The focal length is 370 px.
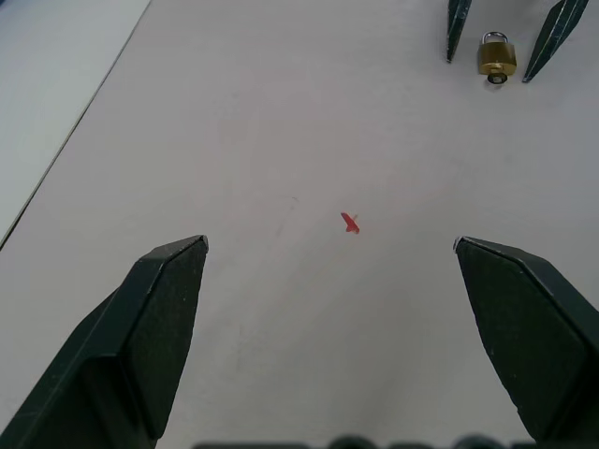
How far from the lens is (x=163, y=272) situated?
73 millimetres

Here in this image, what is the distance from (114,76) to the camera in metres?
0.302

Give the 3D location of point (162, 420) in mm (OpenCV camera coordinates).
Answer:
(-26, 37, 69)

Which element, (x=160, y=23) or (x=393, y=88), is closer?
(x=393, y=88)

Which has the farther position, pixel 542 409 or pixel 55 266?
pixel 55 266

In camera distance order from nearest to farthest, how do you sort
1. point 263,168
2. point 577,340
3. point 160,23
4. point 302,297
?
1. point 577,340
2. point 302,297
3. point 263,168
4. point 160,23

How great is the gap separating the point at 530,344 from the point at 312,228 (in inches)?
6.07

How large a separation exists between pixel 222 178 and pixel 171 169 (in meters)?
0.038

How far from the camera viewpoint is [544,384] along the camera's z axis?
0.067m

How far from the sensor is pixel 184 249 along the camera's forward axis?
0.282 ft

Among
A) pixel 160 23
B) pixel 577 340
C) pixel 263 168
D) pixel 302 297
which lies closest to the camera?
pixel 577 340

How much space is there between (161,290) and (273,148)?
0.191 m

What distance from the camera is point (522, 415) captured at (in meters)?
0.072

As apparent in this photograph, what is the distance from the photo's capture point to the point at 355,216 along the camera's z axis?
0.219 m

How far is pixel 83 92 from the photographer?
0.967 ft

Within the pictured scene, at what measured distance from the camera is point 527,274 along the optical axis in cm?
7.3

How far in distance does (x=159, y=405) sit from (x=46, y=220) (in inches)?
8.91

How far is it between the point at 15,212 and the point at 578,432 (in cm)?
30.4

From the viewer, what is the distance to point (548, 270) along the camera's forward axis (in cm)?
7.2

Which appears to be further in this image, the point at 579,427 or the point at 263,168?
the point at 263,168

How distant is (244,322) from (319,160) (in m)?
0.112

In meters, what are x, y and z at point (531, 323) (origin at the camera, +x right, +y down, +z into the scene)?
(0.044, 0.019, 0.071)

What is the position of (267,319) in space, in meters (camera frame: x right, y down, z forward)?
(-0.018, 0.049, 0.196)
